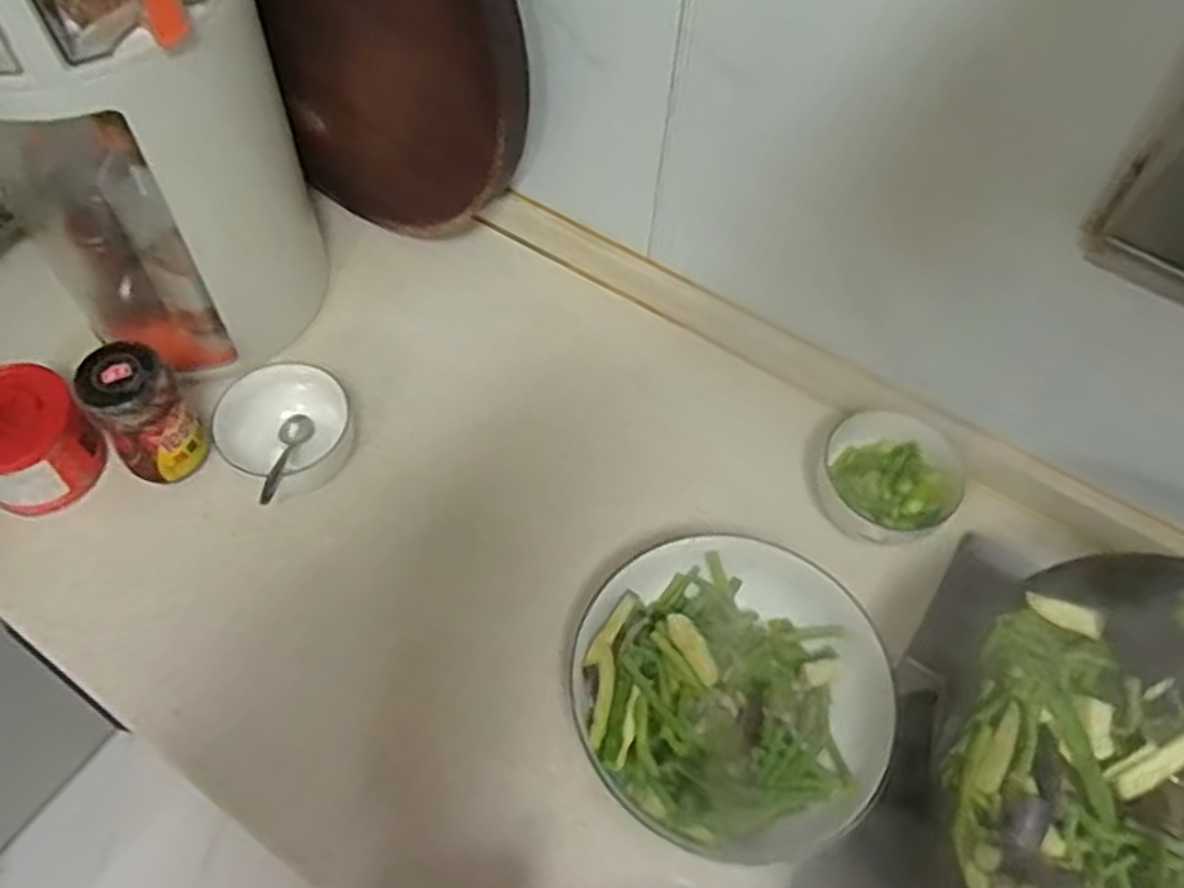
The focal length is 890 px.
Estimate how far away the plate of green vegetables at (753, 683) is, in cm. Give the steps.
Edges: (730, 533), (730, 864)
Actual span parallel to the image plane ≈ 23.7 cm
Apparent span = 864 - 533 = 331 px
Depth = focal length · actual span / apparent span = 890 · 23.7 / 331 = 63.7 cm
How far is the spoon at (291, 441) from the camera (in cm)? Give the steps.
Edges: (310, 418), (258, 502)
Actual span parallel to the image plane ≈ 7.9 cm
Apparent span = √((310 - 258)² + (502 - 418)²) = 99 px
Depth = focal length · actual span / apparent span = 890 · 7.9 / 99 = 71.0 cm
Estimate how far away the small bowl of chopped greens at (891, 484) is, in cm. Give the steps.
Edges: (816, 477), (965, 476)
Actual span parallel to the image plane ≈ 12.1 cm
Apparent span = √((965 - 816)² + (477 - 476)²) = 149 px
Depth = focal length · actual span / apparent span = 890 · 12.1 / 149 = 72.3 cm
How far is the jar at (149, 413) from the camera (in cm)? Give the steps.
Edges: (95, 349), (191, 475)
Actual span parallel to the image plane ≈ 12.5 cm
Apparent span = √((191 - 95)² + (475 - 349)²) = 158 px
Depth = focal length · actual span / apparent span = 890 · 12.5 / 158 = 70.4 cm
